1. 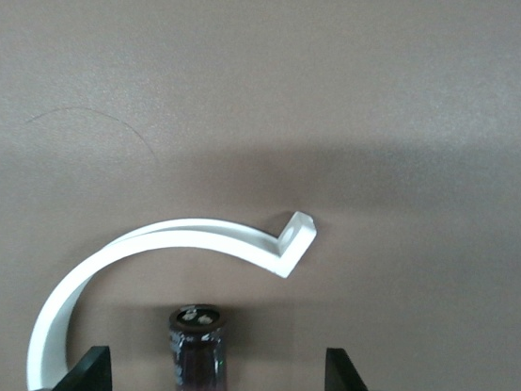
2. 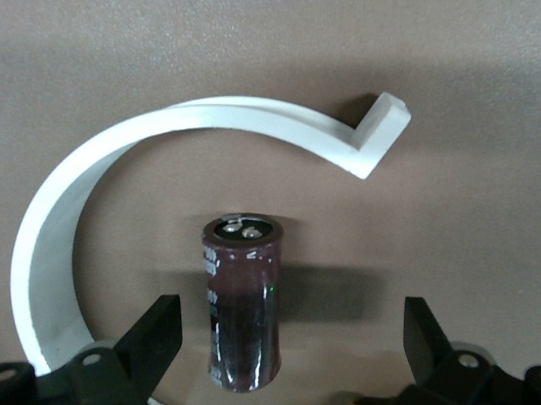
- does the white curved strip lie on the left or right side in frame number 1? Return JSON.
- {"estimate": "left"}
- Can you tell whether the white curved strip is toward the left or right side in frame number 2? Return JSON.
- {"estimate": "left"}
